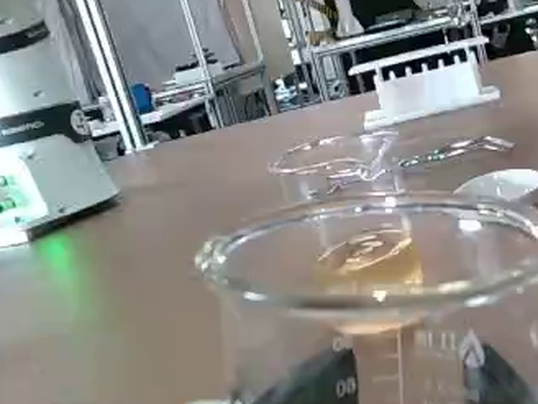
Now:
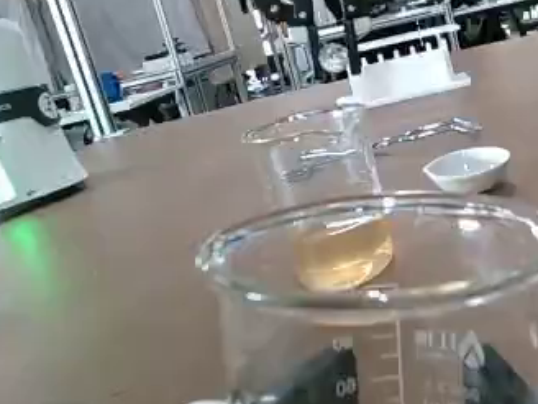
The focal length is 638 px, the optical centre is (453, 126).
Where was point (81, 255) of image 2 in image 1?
[109, 277]
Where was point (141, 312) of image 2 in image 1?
[168, 342]
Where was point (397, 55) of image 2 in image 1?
[425, 68]
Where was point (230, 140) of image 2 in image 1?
[258, 155]
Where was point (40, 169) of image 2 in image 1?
[71, 186]
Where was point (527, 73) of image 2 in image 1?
out of view
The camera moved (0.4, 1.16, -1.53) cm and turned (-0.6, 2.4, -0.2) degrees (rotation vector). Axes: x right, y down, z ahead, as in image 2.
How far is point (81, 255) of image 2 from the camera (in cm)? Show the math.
Match in image 1: (109, 277)
Lens distortion: small
With the camera's turn undone = (109, 277) rotated by (0.6, -2.4, 0.2) degrees = (74, 272)
Shift in y = 272 - 255 = 17 px
Pixels from centre = 272 - 126 = 146 px
Depth = (focal length * move down - pixels from centre * move ahead) / shift = (638 * 1.16 - 146 * (-1.53)) / 17 = (740.08 - (-223.38)) / 17 = 963.46 / 17 = 56.7 cm
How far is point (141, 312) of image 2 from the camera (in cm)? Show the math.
Match in image 1: (168, 342)
Lens distortion: small
With the camera's turn undone = (168, 342) rotated by (0.6, -2.4, 0.2) degrees = (136, 338)
Shift in y = 338 - 312 = 26 px
Pixels from centre = 338 - 126 = 212 px
Depth = (focal length * move down - pixels from centre * move ahead) / shift = (638 * 1.16 - 212 * (-1.53)) / 26 = (740.08 - (-324.36)) / 26 = 1064.44 / 26 = 40.9 cm
